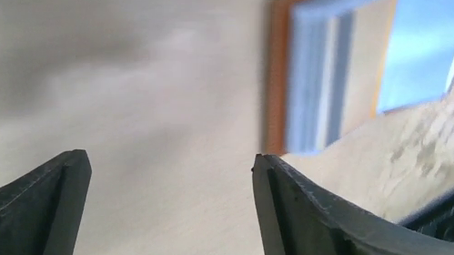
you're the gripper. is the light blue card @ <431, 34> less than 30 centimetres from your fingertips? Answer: Yes.
